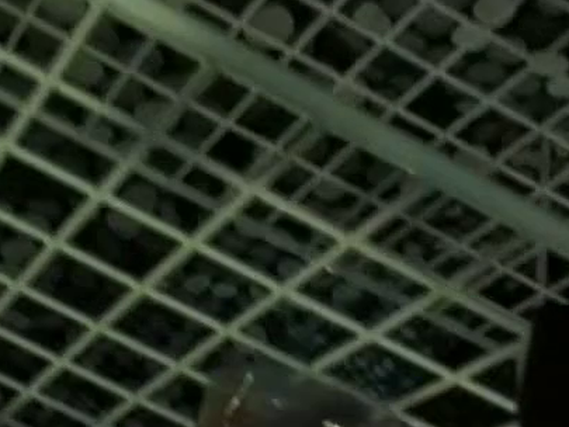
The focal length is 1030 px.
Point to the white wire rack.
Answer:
(153,11)

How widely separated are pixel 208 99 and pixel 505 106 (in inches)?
2.34

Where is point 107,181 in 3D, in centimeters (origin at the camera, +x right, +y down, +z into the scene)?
(-4.2, -0.8, 24.4)

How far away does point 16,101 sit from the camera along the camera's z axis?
231 millimetres

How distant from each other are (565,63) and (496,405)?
11.5 centimetres

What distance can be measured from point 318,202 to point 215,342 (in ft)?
0.21

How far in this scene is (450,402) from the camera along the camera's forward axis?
300mm

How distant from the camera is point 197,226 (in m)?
0.26

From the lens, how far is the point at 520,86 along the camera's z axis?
0.730 feet

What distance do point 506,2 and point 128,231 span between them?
0.11 m

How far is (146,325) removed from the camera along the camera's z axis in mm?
294

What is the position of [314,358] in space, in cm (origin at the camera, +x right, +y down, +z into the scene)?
(0.7, 4.0, 29.3)

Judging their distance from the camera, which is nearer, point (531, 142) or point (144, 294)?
point (531, 142)

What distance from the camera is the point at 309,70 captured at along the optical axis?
0.22 metres

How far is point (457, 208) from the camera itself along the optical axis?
9.51 inches

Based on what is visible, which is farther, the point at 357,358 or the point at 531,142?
the point at 357,358

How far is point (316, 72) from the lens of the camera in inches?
8.83
